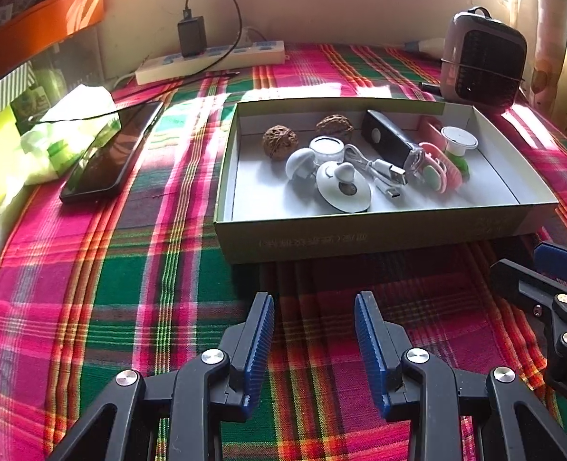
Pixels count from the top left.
What's the distance from my viewpoint to the point at (427, 13)? Round it.
Answer: 44cm.
Quick one: depth of the point at (151, 297)? Round it.
Answer: 16cm.
Judging by depth only, is the point at (252, 259) nearer to the viewer than the point at (426, 37)?
Answer: Yes.
So which is further, the point at (131, 74) or the point at (133, 329)?
Answer: The point at (131, 74).
depth from camera for the point at (76, 157)
Round it.
Answer: 26cm.
Distance between the point at (76, 157) and the point at (426, 37) please
Round it.
Answer: 67cm.
Estimate how far the point at (131, 74) lies from the point at (151, 297) in the physical scene. Round it.
Answer: 47cm.
